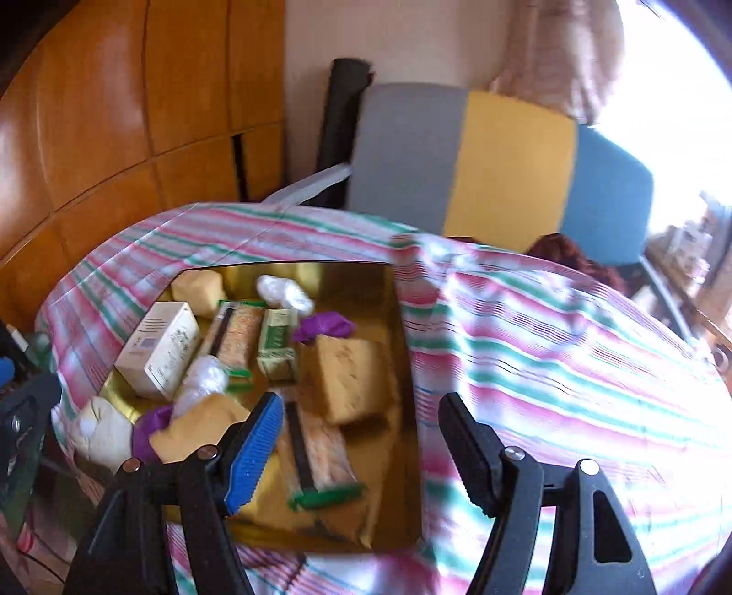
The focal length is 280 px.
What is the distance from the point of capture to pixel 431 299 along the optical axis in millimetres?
323

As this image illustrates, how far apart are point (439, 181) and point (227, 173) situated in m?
0.839

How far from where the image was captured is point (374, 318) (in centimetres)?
31.8

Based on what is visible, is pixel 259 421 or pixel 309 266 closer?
pixel 259 421

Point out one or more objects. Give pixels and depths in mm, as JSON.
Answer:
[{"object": "white box", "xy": [160, 350], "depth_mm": 213}, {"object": "brown sponge", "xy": [352, 380], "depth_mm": 209}, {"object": "gold tray", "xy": [411, 412], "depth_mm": 201}]

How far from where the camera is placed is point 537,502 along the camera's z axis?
1.88 inches

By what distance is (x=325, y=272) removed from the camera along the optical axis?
31.9 cm

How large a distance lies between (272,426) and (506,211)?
3.027 feet

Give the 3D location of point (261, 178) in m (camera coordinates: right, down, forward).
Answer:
(-0.455, -0.652, 1.132)

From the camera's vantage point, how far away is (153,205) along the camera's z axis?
70.3 centimetres

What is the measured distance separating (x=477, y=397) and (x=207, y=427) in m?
0.234

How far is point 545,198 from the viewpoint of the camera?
0.688 metres

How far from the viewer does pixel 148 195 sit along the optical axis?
66.8 cm

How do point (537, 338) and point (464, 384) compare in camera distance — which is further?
point (537, 338)

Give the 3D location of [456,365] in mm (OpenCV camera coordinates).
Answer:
(89, 43, 246)

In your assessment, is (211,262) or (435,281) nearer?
(435,281)

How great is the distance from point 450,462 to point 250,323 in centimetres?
23.6

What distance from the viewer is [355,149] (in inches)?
34.88
